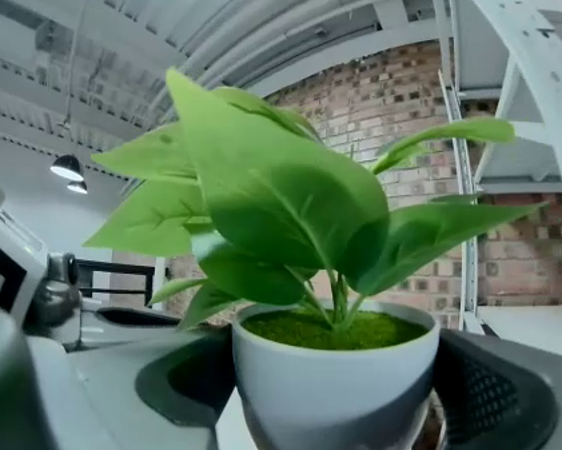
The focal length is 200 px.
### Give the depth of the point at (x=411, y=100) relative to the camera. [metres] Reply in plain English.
The image puts the point at (x=411, y=100) at a depth of 0.698 m.

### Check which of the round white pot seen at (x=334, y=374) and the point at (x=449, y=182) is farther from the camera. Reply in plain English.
In terms of distance to the camera, between the round white pot seen at (x=334, y=374) and the point at (x=449, y=182) the larger belongs to the point at (x=449, y=182).

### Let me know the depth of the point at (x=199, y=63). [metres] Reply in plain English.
The image puts the point at (x=199, y=63) at a depth of 1.703 m.

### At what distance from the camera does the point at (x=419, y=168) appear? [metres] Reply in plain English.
The distance from the camera to the point at (x=419, y=168) is 0.635 m.

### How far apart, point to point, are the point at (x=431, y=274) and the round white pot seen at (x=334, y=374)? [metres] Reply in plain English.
The distance from the point at (x=431, y=274) to the round white pot seen at (x=334, y=374) is 0.702 m.

